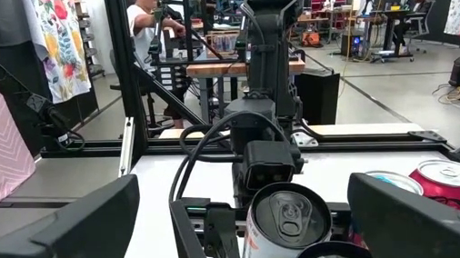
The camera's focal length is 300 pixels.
Would packing the black lid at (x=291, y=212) away shrink the tally of items left of the gripper in the camera's view? Format: JSON
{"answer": "no"}
If the image gets a direction arrow showing which way the gripper must move to reach the black lid, does it point right or left? Format: JSON
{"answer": "right"}
